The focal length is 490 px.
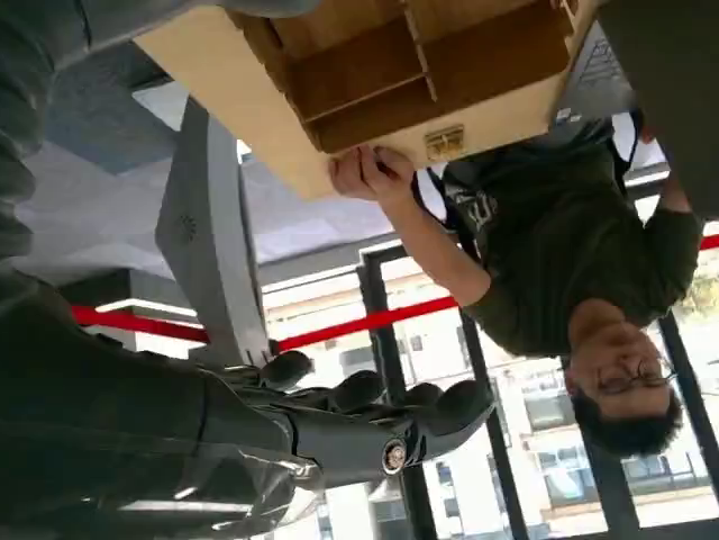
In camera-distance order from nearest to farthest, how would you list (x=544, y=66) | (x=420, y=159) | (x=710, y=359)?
(x=544, y=66) < (x=420, y=159) < (x=710, y=359)

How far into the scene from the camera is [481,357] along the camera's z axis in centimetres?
336.1

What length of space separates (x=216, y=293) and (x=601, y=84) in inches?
42.00

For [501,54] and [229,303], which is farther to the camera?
[229,303]

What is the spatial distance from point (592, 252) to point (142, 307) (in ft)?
9.46

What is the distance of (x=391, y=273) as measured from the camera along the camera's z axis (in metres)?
3.84

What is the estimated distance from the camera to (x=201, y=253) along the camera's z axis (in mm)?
1391

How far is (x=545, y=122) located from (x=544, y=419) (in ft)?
9.53

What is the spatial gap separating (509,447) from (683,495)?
3.255 ft

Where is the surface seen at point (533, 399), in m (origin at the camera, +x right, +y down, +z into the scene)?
(1.158, 0.867, 3.224)

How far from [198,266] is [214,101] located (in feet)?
3.10

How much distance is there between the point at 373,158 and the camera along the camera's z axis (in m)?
0.68

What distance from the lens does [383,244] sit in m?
3.69

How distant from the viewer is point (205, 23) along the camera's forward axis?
1.336 feet

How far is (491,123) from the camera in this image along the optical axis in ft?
2.23

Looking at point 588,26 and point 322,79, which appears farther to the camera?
point 588,26

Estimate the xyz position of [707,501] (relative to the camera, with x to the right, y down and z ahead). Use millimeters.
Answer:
(1999, 1329, 2749)

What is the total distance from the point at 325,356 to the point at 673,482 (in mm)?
2367

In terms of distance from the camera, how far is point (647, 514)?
281.6 centimetres

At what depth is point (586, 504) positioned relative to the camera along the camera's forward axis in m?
2.98

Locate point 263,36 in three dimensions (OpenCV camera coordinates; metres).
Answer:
(-0.065, -0.158, 0.330)

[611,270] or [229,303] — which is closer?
[611,270]

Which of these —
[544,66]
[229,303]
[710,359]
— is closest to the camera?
[544,66]
